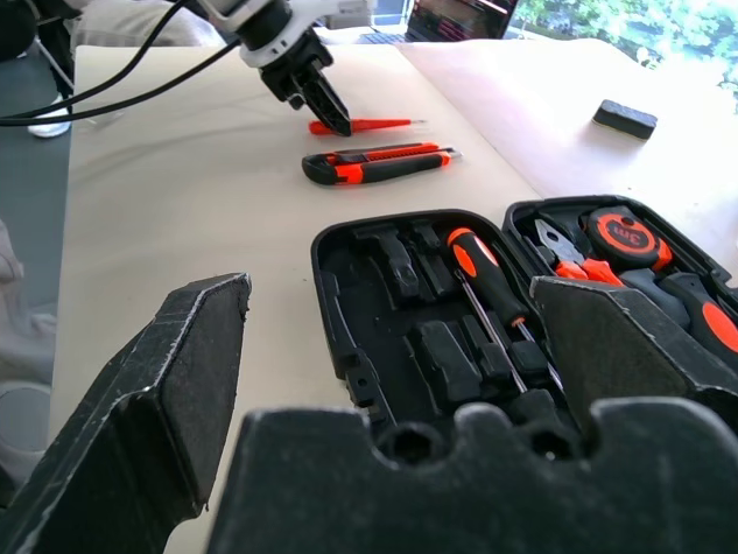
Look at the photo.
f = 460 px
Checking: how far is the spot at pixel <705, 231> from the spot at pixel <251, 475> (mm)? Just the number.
452
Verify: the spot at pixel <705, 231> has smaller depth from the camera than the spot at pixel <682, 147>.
yes
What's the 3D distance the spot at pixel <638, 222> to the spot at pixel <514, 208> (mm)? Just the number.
104
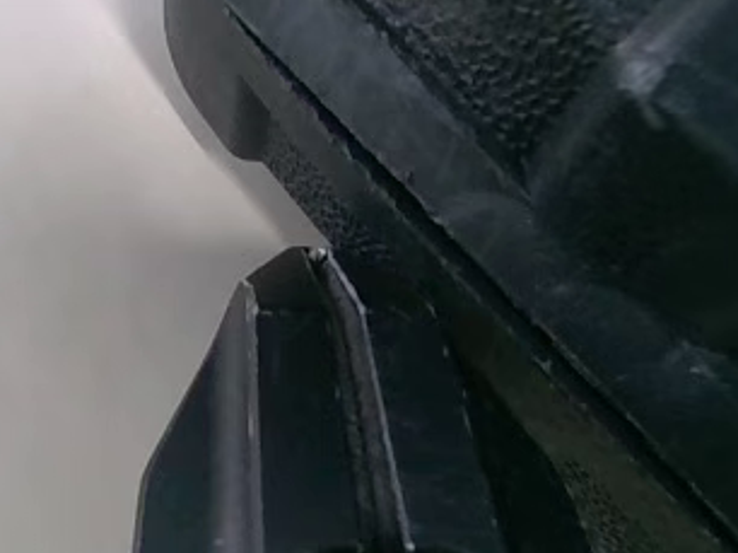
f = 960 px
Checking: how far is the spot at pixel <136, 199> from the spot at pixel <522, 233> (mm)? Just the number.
49
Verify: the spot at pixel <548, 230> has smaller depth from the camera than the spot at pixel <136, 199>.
yes
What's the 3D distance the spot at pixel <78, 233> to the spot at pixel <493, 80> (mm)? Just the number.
52
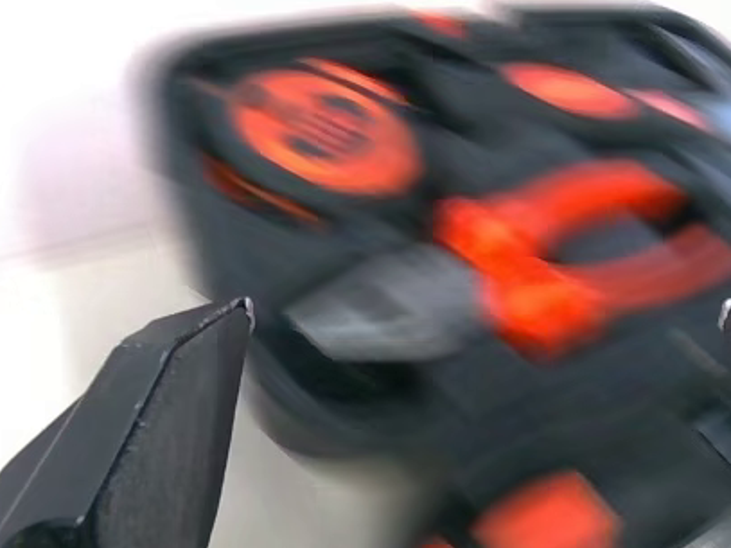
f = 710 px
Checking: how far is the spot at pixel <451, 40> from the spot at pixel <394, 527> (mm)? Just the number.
156
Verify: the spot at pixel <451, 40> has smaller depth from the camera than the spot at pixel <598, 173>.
no
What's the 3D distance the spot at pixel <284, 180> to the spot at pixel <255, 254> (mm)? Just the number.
22
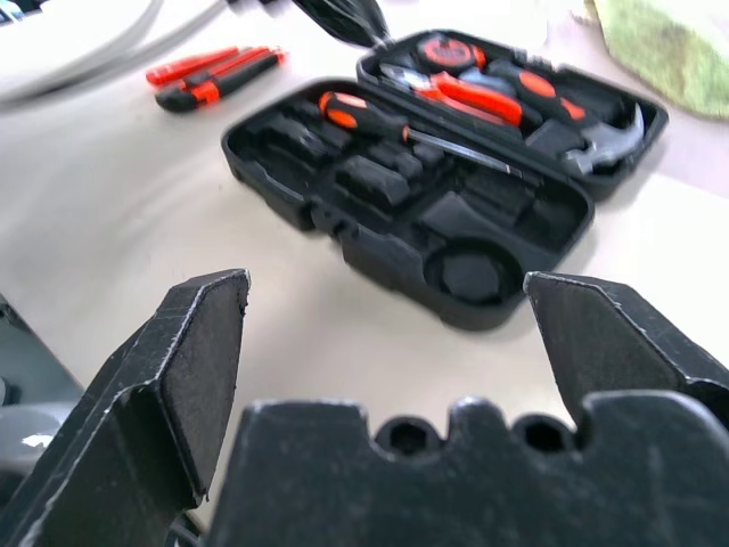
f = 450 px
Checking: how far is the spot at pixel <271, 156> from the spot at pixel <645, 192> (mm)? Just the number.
267
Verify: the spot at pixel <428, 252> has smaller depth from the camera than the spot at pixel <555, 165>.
yes
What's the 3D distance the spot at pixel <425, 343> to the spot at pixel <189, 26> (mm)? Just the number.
425
